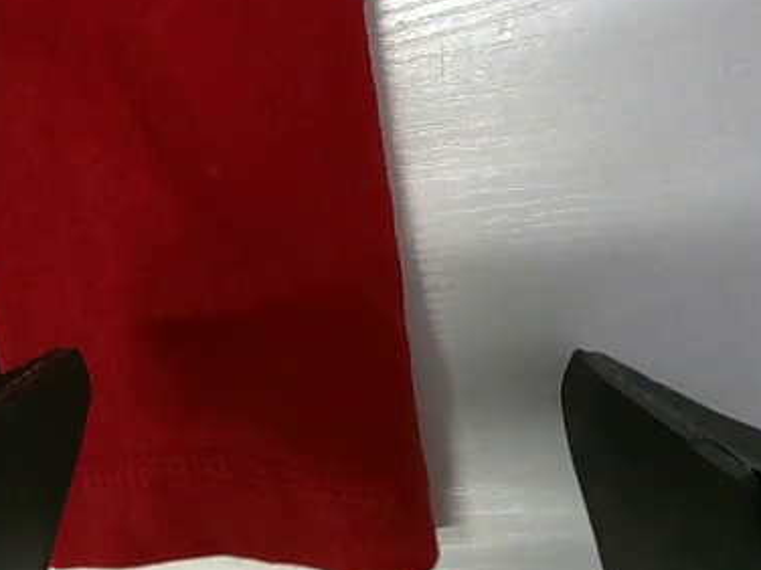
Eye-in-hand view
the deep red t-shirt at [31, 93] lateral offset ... left 5.9 cm
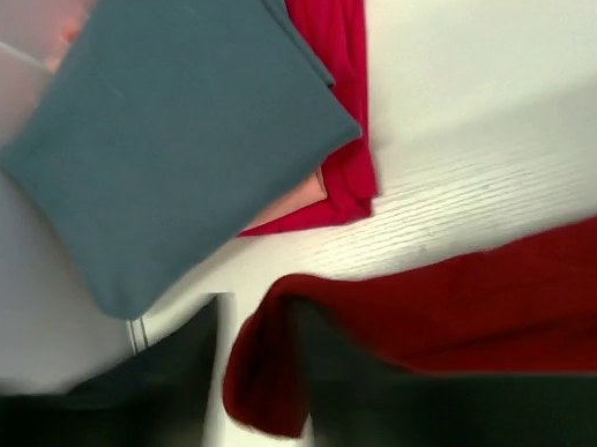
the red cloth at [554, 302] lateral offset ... right 17.3 cm
